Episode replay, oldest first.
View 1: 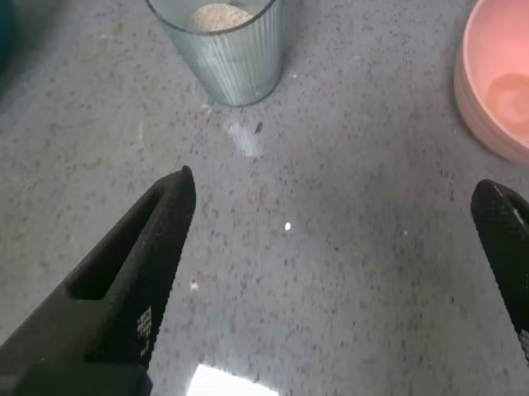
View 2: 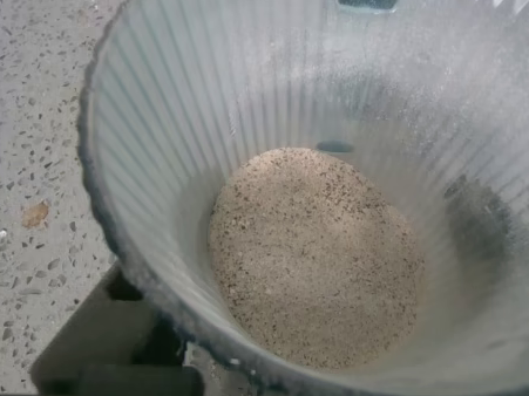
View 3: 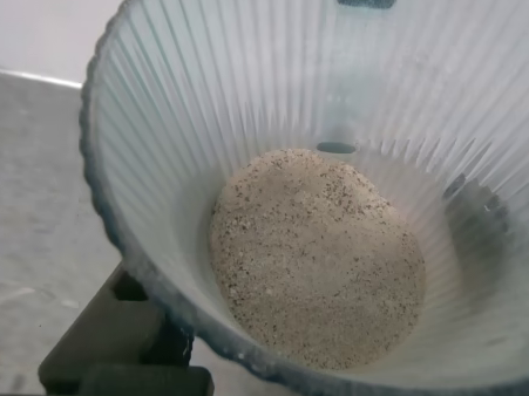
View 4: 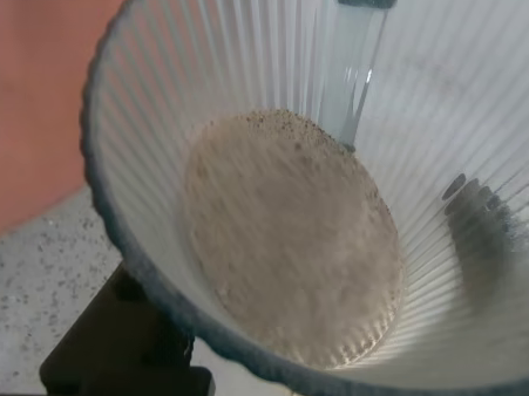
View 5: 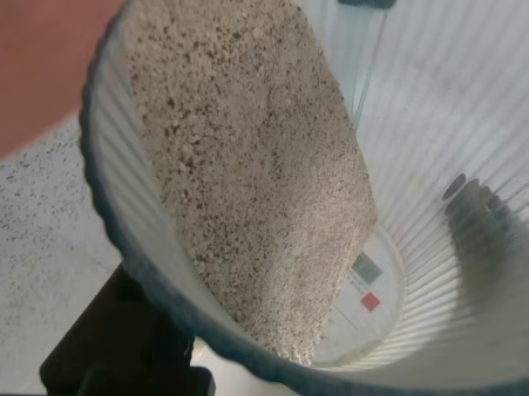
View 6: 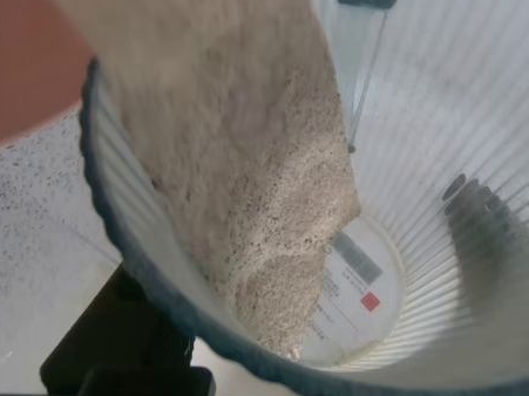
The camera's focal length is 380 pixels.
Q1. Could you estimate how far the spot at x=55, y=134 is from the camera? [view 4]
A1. 0.115 m

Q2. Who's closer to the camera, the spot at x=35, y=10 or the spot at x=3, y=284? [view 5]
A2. The spot at x=35, y=10

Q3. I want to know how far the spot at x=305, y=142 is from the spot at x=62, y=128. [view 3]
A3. 0.288 m

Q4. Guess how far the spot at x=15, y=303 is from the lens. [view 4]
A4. 0.194 m

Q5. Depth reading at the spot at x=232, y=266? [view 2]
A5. 0.141 m

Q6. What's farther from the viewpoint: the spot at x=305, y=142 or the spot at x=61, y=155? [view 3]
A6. The spot at x=61, y=155

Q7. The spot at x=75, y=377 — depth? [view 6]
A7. 0.069 m

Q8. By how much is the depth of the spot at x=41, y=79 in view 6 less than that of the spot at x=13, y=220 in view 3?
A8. 0.203 m

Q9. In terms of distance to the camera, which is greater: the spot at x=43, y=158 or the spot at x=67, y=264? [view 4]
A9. The spot at x=67, y=264

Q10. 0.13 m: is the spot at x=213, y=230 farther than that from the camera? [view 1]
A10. Yes

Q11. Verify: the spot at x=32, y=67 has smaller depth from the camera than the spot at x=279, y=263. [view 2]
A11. No

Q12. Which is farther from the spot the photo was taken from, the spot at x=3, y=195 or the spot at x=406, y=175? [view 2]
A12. The spot at x=3, y=195

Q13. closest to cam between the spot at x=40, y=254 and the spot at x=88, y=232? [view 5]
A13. The spot at x=40, y=254

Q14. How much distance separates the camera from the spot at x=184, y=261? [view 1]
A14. 0.299 m

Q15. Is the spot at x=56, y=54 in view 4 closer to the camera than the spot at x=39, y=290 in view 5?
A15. Yes

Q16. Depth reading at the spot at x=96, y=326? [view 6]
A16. 0.077 m

